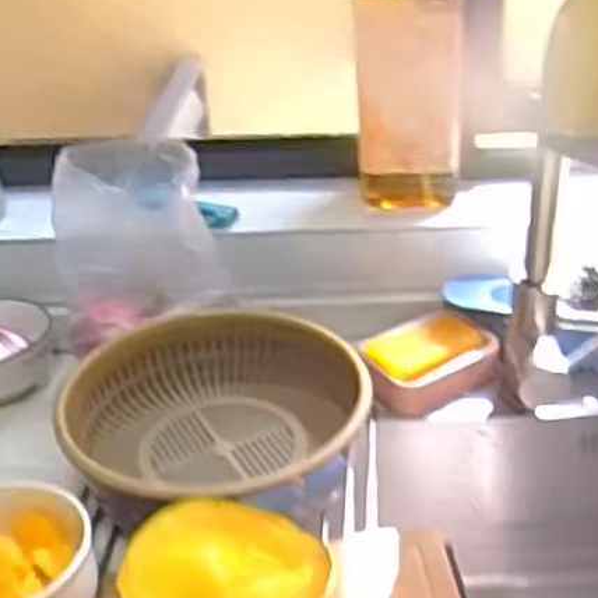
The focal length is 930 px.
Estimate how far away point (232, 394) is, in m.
0.698
